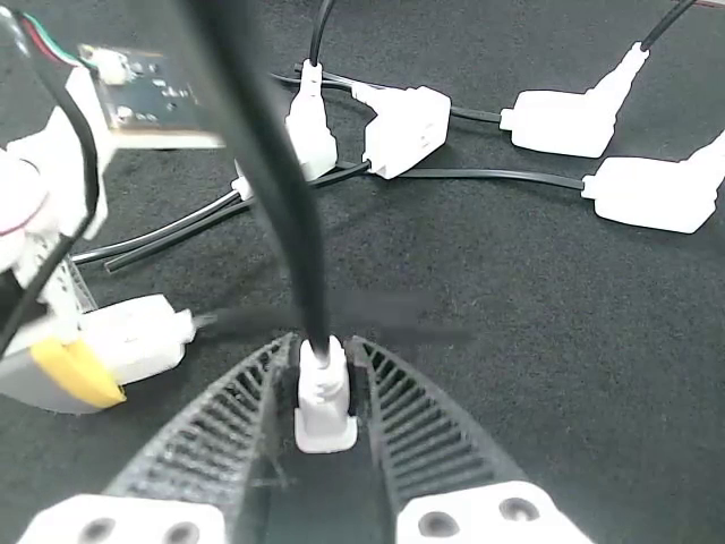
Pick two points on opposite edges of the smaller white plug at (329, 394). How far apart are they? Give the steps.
Actual span ≈ 1.2 cm
Edge pixels: (298, 394), (349, 394)
Apparent span = 349 - 298 = 51 px
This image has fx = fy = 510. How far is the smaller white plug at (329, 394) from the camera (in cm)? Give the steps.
Distance from the camera = focal length · actual span / apparent span = 510 · 1.2 / 51 = 12.0 cm
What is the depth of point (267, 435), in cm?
9.6
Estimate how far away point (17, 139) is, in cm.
29.6
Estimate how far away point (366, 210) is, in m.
0.263
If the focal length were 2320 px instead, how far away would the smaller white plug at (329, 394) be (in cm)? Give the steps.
Distance from the camera = focal length · actual span / apparent span = 2320 · 1.2 / 51 = 54.6 cm
